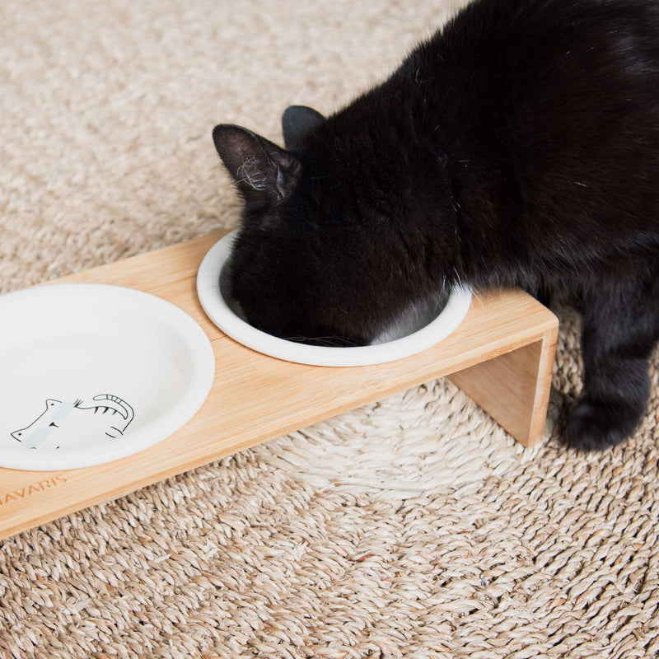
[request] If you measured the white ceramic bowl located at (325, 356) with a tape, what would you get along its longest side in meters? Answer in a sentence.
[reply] It's 0.122 metres long.
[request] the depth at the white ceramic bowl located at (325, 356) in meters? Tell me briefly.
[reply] Close to 0.587 metres.
